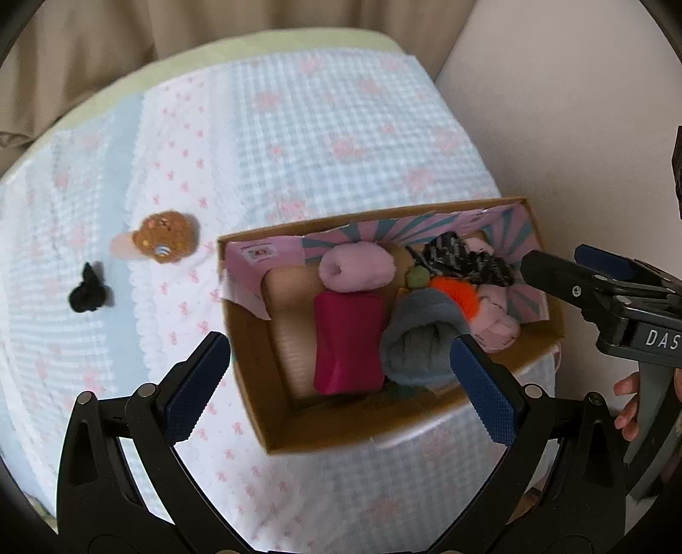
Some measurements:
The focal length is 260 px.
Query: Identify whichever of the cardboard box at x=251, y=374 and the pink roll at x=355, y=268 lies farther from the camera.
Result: The pink roll
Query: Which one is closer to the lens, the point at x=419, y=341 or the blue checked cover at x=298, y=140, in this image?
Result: The point at x=419, y=341
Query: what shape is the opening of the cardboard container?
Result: roughly rectangular
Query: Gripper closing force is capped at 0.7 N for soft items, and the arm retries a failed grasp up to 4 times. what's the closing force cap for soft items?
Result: The closing force is capped at 0.7 N.
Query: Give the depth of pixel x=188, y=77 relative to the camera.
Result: About 0.337 meters
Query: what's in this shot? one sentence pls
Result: A gripper is over a bed with a pastel patterned cover, where an open cardboard box holds rolled and bundled soft items and two small fuzzy things lie to its left.
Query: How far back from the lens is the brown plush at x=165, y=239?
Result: About 0.242 meters
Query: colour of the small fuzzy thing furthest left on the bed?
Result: black
